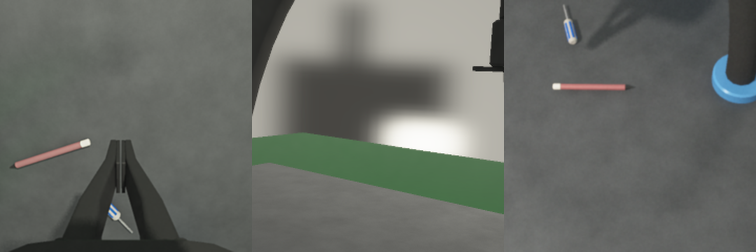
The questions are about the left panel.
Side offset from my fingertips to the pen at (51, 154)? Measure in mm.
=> 104 mm to the left
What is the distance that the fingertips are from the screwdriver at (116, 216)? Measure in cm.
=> about 27.4 cm
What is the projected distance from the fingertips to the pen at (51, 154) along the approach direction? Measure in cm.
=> about 18.1 cm
